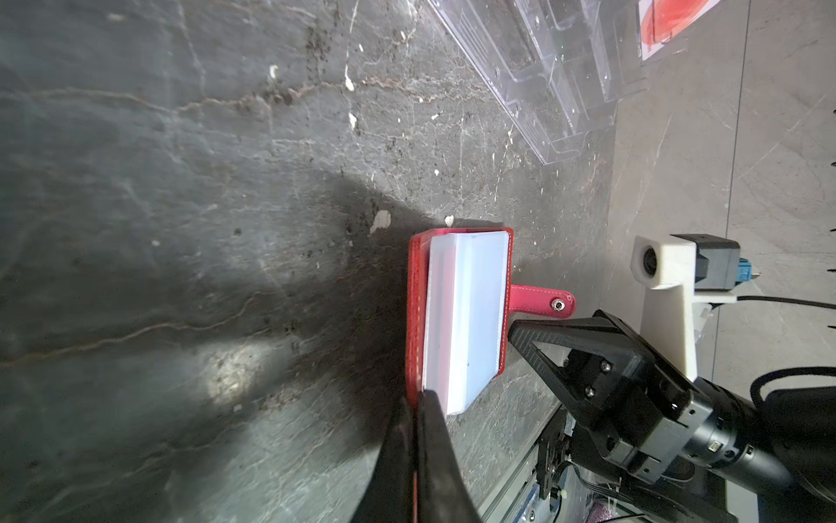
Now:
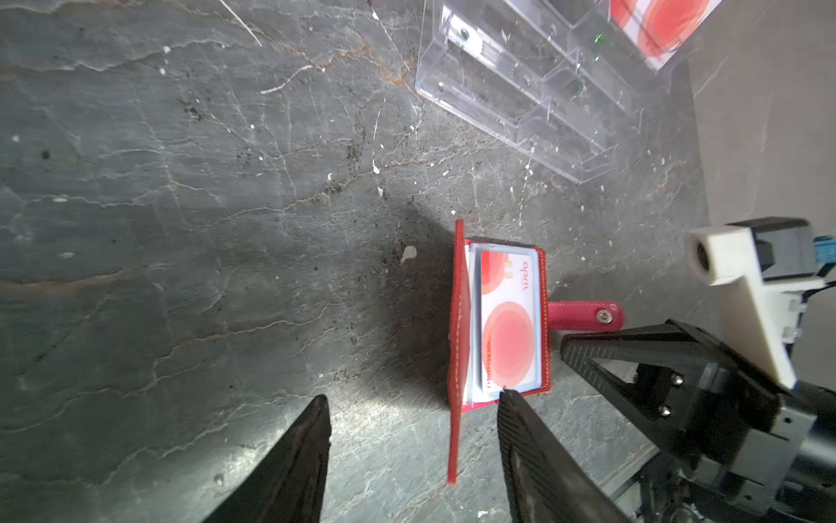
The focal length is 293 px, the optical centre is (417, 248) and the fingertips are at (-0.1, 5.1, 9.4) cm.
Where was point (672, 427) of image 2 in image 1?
[594, 407]
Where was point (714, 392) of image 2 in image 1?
[632, 379]
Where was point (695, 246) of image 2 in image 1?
[643, 250]
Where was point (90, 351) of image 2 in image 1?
out of view
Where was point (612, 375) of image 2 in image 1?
[547, 358]
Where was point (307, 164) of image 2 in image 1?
[231, 33]
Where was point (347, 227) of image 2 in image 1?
[297, 167]
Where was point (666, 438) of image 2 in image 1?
[587, 416]
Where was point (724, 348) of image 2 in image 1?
[643, 341]
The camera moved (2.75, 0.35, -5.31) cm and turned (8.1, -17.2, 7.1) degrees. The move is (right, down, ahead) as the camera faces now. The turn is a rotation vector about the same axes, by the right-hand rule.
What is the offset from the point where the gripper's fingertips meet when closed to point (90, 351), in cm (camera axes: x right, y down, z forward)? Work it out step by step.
In image 1: out of view, so can't triangulate
Estimated depth ≈ 10.5 cm
Right of the camera ≈ -11.7 cm
Down from the camera ≈ 3.5 cm
Offset = (right, down, depth) − fingertips = (-11.7, 3.5, 10.5) − (-0.1, 5.1, 9.4) = (-11.6, -1.6, 1.1) cm
If I closed now, would that point be between the fingertips? no
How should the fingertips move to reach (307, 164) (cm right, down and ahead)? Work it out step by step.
In image 1: (231, 33)
Lens distortion: small
Without the rotation = (231, 33) rotated by (-8.1, 17.2, -7.1) degrees = (329, 128)
Shift in y = 128 − 164 = -36 px
Pixels from centre = 128 − 248 = -120 px
Depth = (focal length × move down − pixels from centre × move ahead) ÷ shift = (293 × 0.35 − (-120) × (-5.31)) ÷ (-36) = (102.55 − 637.2) ÷ (-36) = -534.65 ÷ (-36) = 14.9 cm
Right of the camera ≈ -5.6 cm
Down from the camera ≈ -4.0 cm
Offset = (right, down, depth) − fingertips = (-5.6, -4.0, 14.9) − (-0.1, 5.1, 9.4) = (-5.5, -9.1, 5.5) cm
If I closed now, would that point be between the fingertips? no
